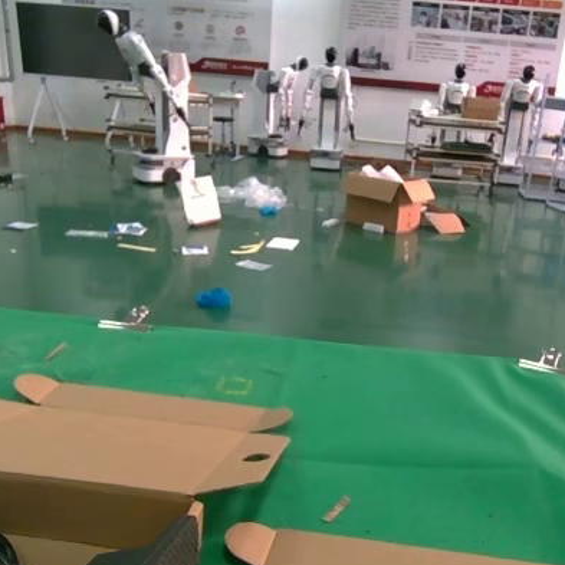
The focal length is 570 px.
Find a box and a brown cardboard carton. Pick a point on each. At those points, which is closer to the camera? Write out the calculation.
Box: at (383, 201), depth ≈ 428.8 cm
Brown cardboard carton: at (475, 108), depth ≈ 600.1 cm
Compare the depths: 428.8 < 600.1
Closer: box
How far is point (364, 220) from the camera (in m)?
4.41
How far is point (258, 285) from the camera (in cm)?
312.3
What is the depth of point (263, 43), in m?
6.39
